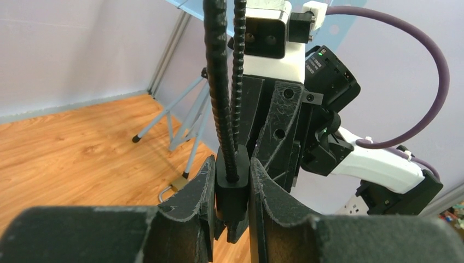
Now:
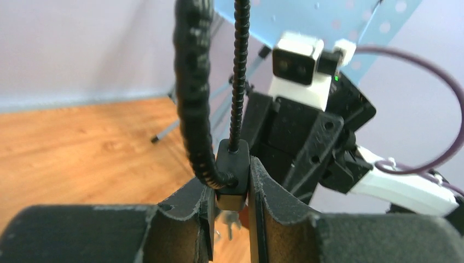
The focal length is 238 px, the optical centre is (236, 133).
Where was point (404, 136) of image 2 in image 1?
[378, 113]
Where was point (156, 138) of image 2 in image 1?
[137, 137]
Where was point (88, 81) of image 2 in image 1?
[59, 87]
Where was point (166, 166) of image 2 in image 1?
[150, 164]
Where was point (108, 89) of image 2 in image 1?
[82, 92]
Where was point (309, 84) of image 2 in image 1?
moved
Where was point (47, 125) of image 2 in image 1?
[21, 136]
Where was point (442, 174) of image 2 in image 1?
[415, 146]
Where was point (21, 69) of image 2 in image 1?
out of view
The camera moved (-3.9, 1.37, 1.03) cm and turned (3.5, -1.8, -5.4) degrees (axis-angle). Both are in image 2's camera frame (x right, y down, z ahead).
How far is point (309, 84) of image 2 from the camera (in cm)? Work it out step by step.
Same point in image 1: it moved, so can't triangulate
Estimated depth ≈ 22.2 cm
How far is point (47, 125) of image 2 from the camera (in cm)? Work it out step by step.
Same point in image 1: (21, 136)
Lens distortion: small
Without the rotation = (21, 136) rotated by (-3.5, 1.8, 5.4) degrees = (34, 131)
Disparity in x = 34 - 47 = -13 px
Pixels from centre = 34 - 236 = -202 px
Depth = (focal length * move right - pixels from centre * move ahead) / disparity = (238 * (-3.9) - (-202) * 1.03) / (-13) = (-928.2 - (-208.06)) / (-13) = -720.14 / (-13) = 55.4 cm
